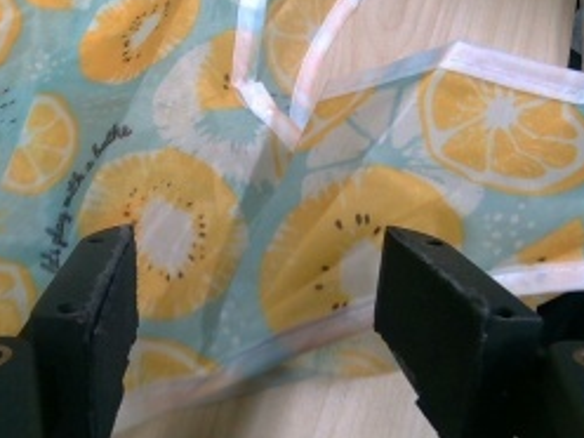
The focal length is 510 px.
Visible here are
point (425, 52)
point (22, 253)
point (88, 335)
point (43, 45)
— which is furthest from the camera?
point (425, 52)

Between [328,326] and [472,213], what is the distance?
5.5cm

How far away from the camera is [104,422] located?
0.247 feet

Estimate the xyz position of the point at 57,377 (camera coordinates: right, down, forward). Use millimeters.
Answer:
(-33, 23, 68)

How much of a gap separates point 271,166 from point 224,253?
0.100 ft

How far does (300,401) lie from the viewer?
5.64 inches

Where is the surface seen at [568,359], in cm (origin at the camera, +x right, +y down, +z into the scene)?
(3.5, 1.8, 7.1)

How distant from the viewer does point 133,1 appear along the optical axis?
17.3 centimetres

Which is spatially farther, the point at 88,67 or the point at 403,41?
the point at 403,41

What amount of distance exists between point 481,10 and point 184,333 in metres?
0.17

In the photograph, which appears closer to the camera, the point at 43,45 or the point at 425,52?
the point at 43,45

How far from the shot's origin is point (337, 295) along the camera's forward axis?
143 mm

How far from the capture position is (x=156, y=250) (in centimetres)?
14.4

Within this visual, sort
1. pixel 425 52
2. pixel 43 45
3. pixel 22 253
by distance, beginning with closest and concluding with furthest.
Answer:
pixel 22 253, pixel 43 45, pixel 425 52

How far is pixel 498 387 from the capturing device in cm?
7.6

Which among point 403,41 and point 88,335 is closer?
point 88,335

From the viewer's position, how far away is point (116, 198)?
14.4 centimetres

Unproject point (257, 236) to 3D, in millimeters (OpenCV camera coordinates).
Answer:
(-11, 5, 150)

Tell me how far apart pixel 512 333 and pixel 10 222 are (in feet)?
0.42

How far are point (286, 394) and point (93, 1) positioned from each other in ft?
0.47

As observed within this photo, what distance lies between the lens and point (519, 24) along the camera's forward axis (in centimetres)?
21.2

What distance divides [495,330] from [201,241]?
9.2 cm

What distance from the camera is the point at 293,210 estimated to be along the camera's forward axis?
0.15 metres
